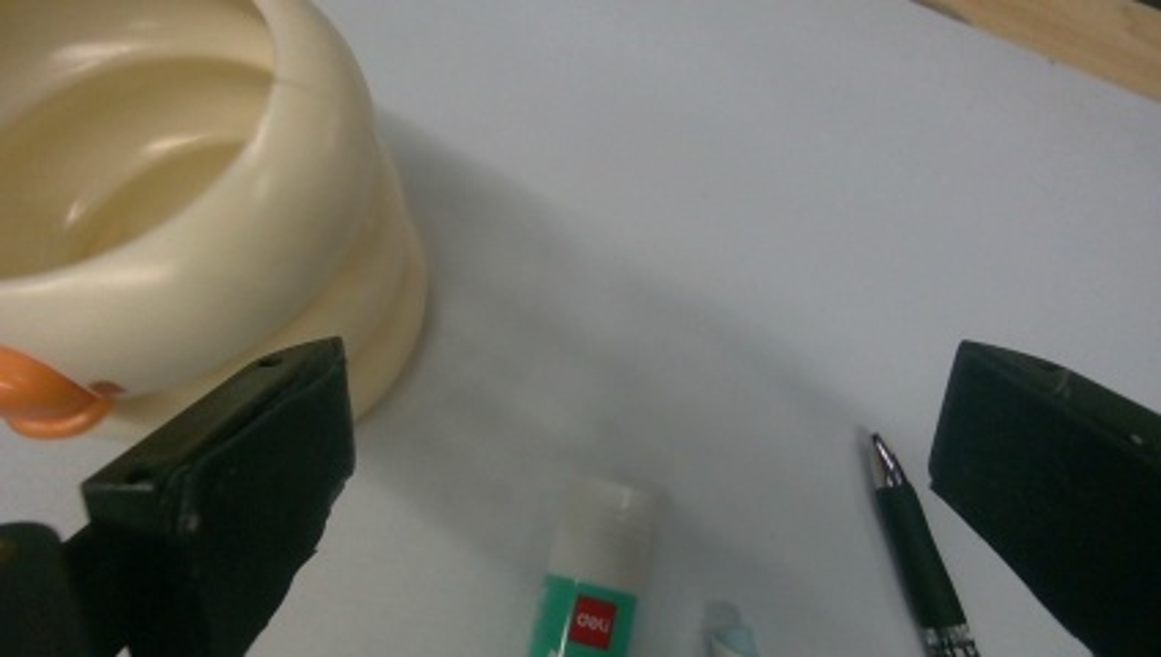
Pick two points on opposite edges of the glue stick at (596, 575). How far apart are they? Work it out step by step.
Physical size ≈ 2.5 cm
Edges: (548, 563), (641, 586)
Size in pixels = √((641 - 548)² + (586 - 563)²) = 96 px
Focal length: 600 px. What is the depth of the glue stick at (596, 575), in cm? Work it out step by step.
Depth = focal length × physical size / size in pixels = 600 × 2.5 / 96 = 15.6 cm
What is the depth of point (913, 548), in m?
0.170
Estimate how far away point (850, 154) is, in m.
0.234
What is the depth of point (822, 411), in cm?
19.2
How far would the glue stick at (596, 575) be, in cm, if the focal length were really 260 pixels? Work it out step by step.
Depth = focal length × physical size / size in pixels = 260 × 2.5 / 96 = 6.8 cm
